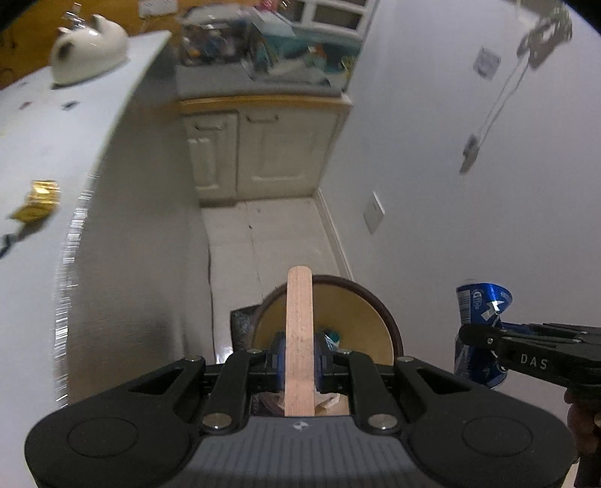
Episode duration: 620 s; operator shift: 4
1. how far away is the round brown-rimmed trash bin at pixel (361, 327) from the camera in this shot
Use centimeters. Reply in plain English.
50.4 centimetres.
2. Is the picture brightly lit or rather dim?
Rather dim
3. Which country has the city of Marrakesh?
Morocco
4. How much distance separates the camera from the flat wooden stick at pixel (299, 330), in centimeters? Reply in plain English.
About 13.5 centimetres.
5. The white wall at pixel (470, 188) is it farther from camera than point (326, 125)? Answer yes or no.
no
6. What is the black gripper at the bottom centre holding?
It is holding a flat wooden stick upright.
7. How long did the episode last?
The episode lasted 620 s.
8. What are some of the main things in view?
Wooden stick, bin, blue can, cabinets, counter, gripper
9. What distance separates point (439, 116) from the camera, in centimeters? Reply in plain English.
47.0 centimetres or so.
